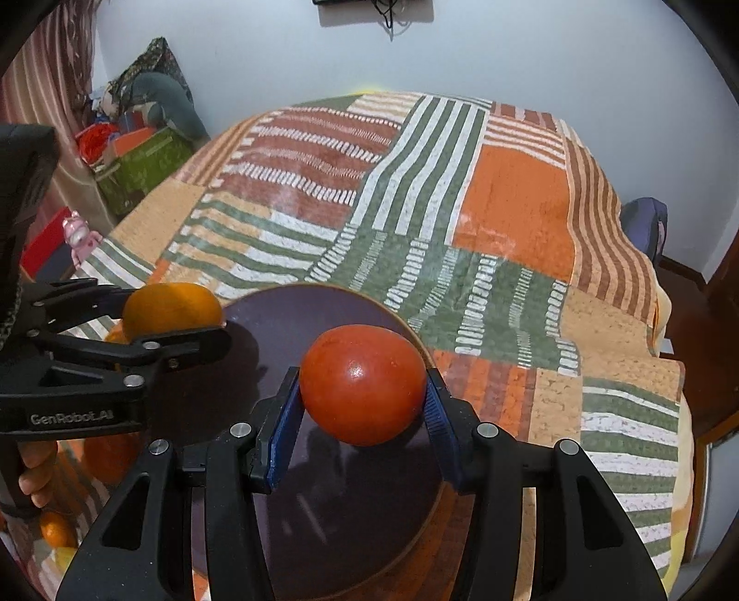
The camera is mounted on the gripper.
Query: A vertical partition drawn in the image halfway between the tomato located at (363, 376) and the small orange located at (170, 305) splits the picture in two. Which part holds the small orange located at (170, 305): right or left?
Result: Left.
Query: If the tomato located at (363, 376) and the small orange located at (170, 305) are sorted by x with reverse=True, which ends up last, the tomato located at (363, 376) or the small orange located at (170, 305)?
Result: The small orange.
